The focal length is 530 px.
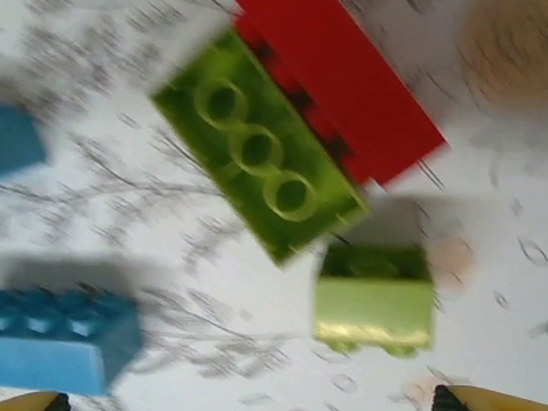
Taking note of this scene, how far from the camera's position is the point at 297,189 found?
0.150 metres

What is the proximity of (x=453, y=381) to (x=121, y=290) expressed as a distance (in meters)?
0.119

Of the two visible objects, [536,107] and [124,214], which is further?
[124,214]

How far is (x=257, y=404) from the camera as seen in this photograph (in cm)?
19.2

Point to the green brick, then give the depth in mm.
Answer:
[258, 148], 149 mm

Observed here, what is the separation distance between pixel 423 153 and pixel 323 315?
50 millimetres

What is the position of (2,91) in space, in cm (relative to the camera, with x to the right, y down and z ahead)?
(-9.7, -4.1, 18.3)

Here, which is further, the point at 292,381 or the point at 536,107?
the point at 292,381

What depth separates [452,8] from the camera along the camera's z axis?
5.96 inches

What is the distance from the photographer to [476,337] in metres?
0.171

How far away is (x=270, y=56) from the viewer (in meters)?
0.140

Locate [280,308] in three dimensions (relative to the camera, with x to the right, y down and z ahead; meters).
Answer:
(0.002, 0.035, 0.182)

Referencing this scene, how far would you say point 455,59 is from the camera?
0.154m

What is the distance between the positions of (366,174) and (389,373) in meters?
0.078

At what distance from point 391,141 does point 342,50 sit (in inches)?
0.99

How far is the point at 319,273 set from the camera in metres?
0.148

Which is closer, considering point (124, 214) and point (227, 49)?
point (227, 49)

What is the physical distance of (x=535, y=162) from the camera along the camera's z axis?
0.513 ft
